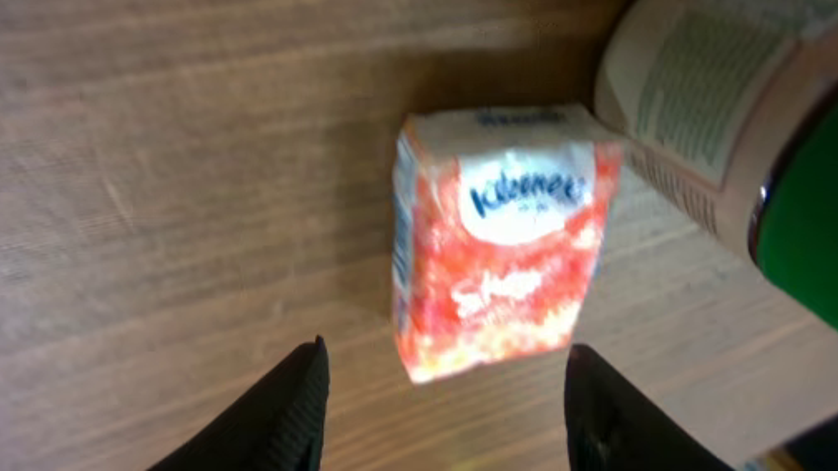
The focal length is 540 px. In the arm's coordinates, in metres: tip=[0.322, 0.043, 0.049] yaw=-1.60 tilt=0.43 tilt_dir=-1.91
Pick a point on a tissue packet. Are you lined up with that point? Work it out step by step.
Tissue packet: pixel (505, 174)
Where the gripper would land: (355, 192)
Error right in the image: about 0.028 m
Error up in the image: about 0.015 m
Image right, in the arm's axes = (cos(yaw), sin(yaw)) = (cos(-1.60), sin(-1.60)) = (-0.029, -1.000)
Image up, in the arm's axes = (-sin(yaw), cos(yaw)) = (1.000, -0.029)
Move = error right * image right + error up * image up = 0.028 * (-0.029, -1.000) + 0.015 * (1.000, -0.029) = (0.014, -0.028) m
New position = tip + move = (0.322, 0.043) + (0.014, -0.028) = (0.336, 0.015) m
Distance to move = sqrt(0.014^2 + (-0.028)^2) = 0.031 m
Lined up (within 0.02 m)? 0.031 >= 0.02, so no
